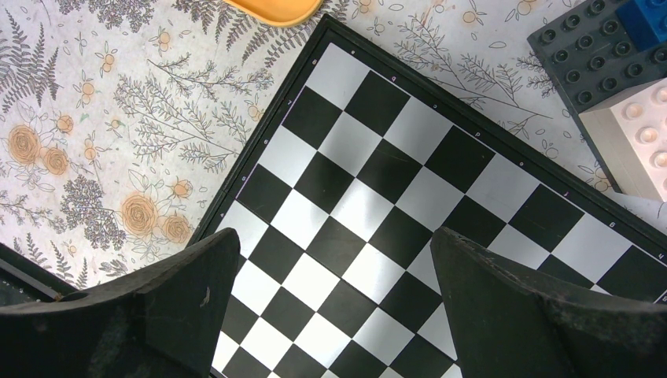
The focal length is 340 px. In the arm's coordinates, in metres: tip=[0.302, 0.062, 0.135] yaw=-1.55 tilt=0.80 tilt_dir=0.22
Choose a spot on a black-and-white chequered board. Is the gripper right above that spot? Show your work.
Black-and-white chequered board: at (377, 181)
Spot straight below the gripper: (366, 203)
Offset right in the image ≈ 0.008 m
Offset up in the image ≈ 0.017 m
Image right, in the arm's axes = (cos(yaw), sin(yaw)) = (cos(-1.55), sin(-1.55)) = (0.021, -1.000)
Image up, in the arm's axes = (-sin(yaw), cos(yaw)) = (1.000, 0.021)
Move = offset right × image right + offset up × image up = 0.008 × (0.021, -1.000) + 0.017 × (1.000, 0.021) = (0.017, -0.008) m
Target = tip + move = (0.302, 0.062) + (0.017, -0.008) = (0.319, 0.054) m
Distance to move = √(0.017² + (-0.008)²) = 0.019 m
Lined up (within 0.02 m)? 0.019 < 0.02, so yes
